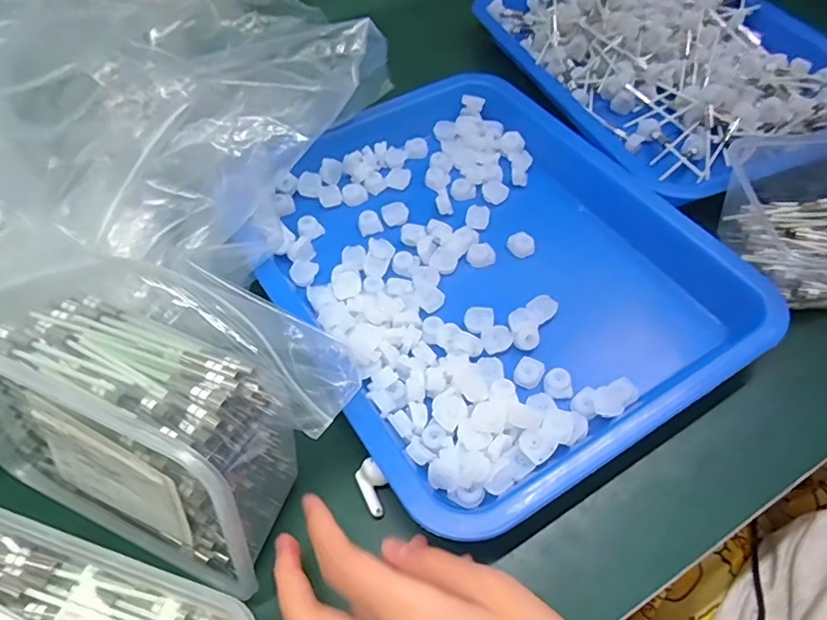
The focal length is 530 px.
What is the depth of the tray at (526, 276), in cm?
37.2
